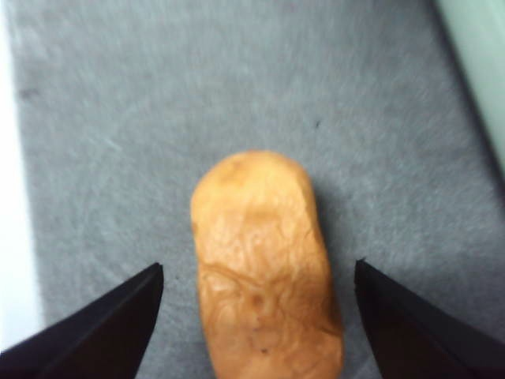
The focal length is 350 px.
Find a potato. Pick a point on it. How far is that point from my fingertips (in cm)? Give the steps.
Where the fingertips would meet: pixel (261, 273), depth: about 12.3 cm
Potato: pixel (265, 268), depth: about 10.6 cm
Forward = object depth - fingertip depth = 10.6 - 12.3 = -1.7 cm
Right of the fingertips: about 0.1 cm
Down from the fingertips: about -0.6 cm
Total distance = sqrt(forward^2 + right^2 + down^2) = sqrt((-1.7)^2 + 0.1^2 + (-0.6)^2) = 1.8 cm
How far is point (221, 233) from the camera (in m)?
0.111
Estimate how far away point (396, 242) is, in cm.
16.7
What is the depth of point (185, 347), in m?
0.154
